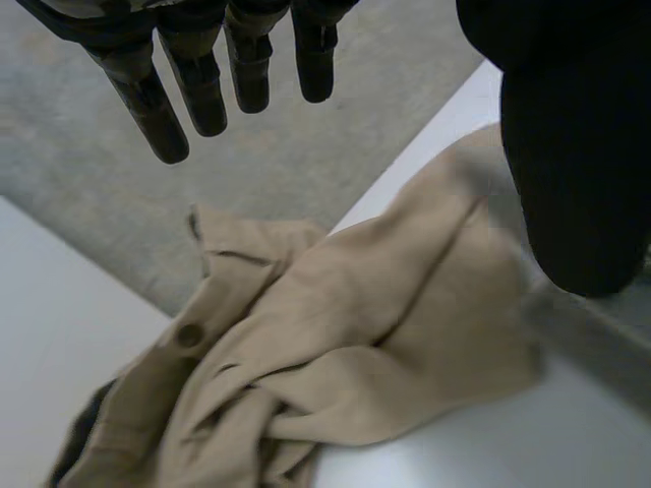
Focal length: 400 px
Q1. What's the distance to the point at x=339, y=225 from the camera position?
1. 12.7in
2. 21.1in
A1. 2. 21.1in

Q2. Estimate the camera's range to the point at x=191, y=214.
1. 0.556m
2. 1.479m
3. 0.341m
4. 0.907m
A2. 3. 0.341m

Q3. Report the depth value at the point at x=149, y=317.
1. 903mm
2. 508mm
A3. 2. 508mm

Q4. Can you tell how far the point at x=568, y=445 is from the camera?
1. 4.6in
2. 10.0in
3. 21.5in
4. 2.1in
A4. 1. 4.6in

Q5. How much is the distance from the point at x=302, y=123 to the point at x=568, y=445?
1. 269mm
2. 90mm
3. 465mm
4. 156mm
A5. 3. 465mm

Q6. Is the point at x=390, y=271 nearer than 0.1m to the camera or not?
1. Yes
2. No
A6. 2. No

